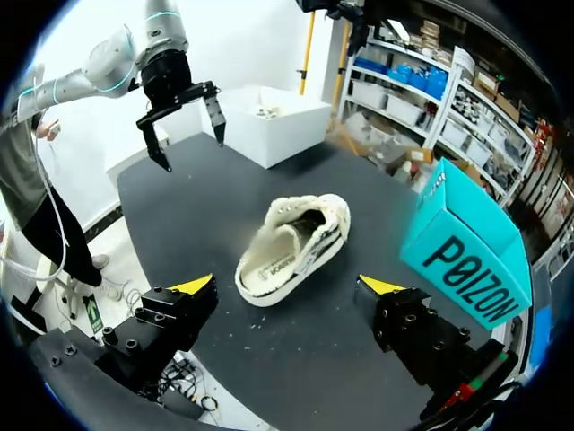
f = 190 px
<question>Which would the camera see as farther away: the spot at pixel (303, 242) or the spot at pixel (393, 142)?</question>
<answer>the spot at pixel (393, 142)</answer>
